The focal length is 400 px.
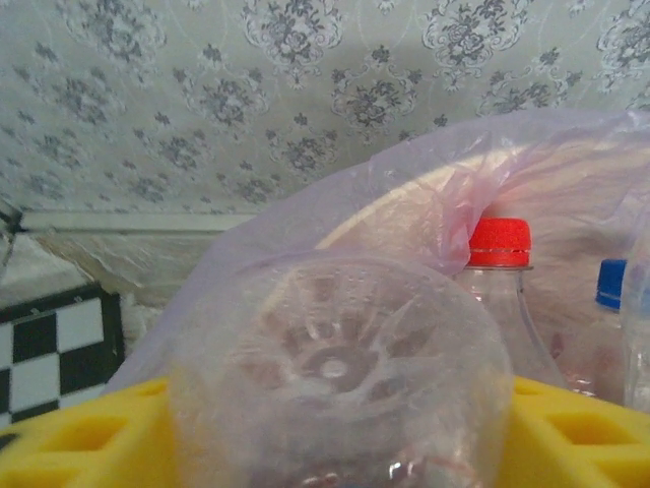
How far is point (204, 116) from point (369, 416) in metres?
0.315

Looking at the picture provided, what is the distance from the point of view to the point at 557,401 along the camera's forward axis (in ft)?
0.238

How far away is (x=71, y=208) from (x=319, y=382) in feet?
1.663

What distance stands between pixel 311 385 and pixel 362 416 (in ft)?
0.037

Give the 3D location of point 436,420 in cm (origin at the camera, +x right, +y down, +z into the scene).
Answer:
(1.8, 3.0, 6.8)

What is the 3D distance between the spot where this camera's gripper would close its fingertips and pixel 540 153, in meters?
0.099

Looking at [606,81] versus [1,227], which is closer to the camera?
[606,81]

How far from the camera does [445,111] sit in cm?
31.8

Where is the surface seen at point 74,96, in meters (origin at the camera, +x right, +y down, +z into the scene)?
(-0.200, -0.116, 0.309)

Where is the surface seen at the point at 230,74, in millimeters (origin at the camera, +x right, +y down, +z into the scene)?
(-73, -124, 289)

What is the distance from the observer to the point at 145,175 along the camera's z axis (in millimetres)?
406

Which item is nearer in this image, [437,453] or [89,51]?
[437,453]

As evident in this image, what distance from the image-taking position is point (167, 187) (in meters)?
0.425

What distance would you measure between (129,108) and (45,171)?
0.156 meters

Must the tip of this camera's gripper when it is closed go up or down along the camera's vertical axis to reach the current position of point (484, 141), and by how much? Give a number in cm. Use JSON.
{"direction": "up", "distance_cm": 6.8}

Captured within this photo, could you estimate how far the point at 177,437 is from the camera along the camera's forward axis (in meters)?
0.076

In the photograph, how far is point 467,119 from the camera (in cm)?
32.7

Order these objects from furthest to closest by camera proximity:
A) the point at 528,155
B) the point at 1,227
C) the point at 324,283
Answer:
the point at 1,227
the point at 528,155
the point at 324,283

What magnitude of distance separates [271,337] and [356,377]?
0.019 metres

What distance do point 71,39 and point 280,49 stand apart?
5.49 inches

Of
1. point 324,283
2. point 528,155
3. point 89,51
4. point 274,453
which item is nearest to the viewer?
point 274,453

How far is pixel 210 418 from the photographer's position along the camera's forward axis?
0.069m

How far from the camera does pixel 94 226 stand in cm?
46.0

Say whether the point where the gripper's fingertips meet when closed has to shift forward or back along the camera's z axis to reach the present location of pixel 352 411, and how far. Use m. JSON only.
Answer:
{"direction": "back", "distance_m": 0.025}

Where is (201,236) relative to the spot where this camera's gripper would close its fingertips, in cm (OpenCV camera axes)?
(-14.6, -4.4, 35.6)

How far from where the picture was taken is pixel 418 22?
249 millimetres

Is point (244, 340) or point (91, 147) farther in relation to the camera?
point (91, 147)
